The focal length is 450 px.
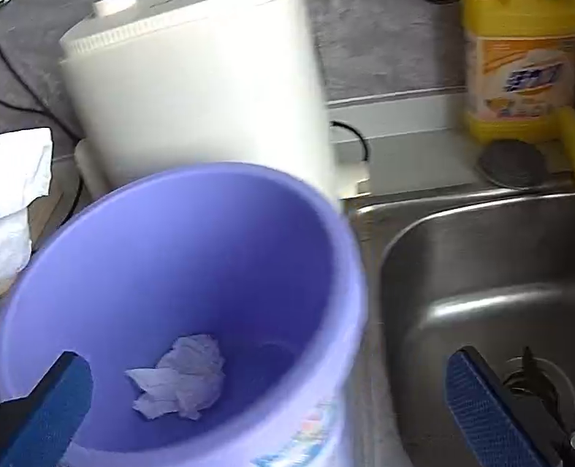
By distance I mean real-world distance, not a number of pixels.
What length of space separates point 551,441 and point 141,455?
134 millimetres

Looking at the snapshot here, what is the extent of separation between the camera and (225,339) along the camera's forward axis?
344 mm

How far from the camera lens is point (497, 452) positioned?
80 mm

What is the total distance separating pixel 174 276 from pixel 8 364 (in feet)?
0.48

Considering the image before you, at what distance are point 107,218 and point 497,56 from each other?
15.92 inches

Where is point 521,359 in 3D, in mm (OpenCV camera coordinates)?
(275, 148, 462)

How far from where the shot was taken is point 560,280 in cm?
49.1

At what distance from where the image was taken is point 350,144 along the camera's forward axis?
0.50 m

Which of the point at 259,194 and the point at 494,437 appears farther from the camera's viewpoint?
the point at 259,194

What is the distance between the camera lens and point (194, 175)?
0.28 m

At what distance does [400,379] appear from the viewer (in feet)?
1.49

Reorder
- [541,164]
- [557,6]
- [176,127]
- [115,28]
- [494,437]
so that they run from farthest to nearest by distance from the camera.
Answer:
1. [541,164]
2. [557,6]
3. [176,127]
4. [115,28]
5. [494,437]

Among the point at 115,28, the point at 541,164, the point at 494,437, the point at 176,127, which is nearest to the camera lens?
the point at 494,437

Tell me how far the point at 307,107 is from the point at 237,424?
0.815 feet

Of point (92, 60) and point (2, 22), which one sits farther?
point (2, 22)

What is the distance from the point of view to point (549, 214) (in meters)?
0.44

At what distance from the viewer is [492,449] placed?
0.08m

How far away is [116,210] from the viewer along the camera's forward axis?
274 mm

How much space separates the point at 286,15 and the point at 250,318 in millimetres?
220

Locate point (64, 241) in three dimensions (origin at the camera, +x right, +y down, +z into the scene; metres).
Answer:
(-0.138, 0.006, 0.255)

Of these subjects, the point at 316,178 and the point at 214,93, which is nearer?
the point at 214,93

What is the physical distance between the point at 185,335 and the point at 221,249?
0.08 m

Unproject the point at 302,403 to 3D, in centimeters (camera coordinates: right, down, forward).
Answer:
(0.6, 6.2, 15.6)
